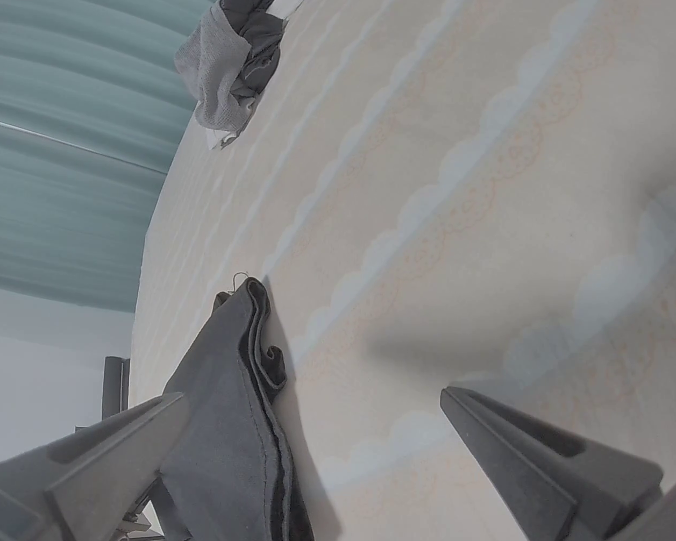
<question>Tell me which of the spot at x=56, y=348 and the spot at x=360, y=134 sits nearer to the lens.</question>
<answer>the spot at x=360, y=134</answer>
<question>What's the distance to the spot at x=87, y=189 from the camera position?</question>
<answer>around 1280mm</answer>
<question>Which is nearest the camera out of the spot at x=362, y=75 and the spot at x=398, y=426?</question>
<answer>the spot at x=398, y=426</answer>
